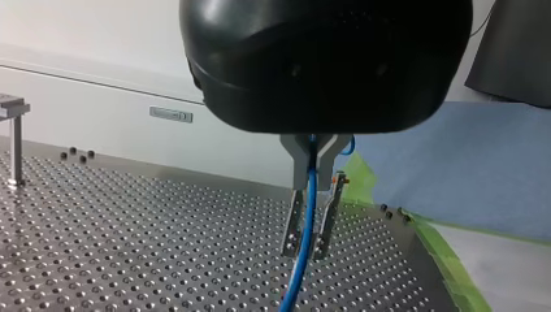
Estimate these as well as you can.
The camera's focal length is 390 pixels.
Measured in 3D, the distance from the spot at (x=276, y=169) to the spot at (x=35, y=60) is seventy-five centimetres.
Given the spot at (x=82, y=202) and the spot at (x=276, y=169), the farther one from the lens is the spot at (x=276, y=169).
Going straight from the spot at (x=82, y=202) to the spot at (x=446, y=142) covers eighty-four centimetres.
Of the spot at (x=468, y=261) and the spot at (x=446, y=142), the one farther from the camera is the spot at (x=446, y=142).
Depth-wise, the spot at (x=35, y=60) exceeds the spot at (x=56, y=261) by seventy-five centimetres.
